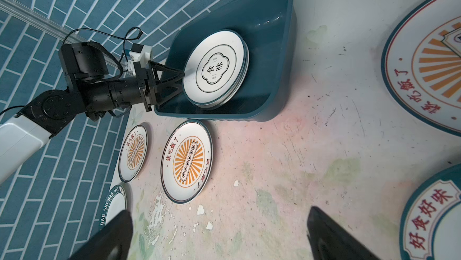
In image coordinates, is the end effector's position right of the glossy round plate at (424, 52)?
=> No.
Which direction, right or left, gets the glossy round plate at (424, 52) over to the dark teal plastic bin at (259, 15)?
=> left
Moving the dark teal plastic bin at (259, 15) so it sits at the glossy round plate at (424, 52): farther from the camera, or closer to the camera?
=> closer
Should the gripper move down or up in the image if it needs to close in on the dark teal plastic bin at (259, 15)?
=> up
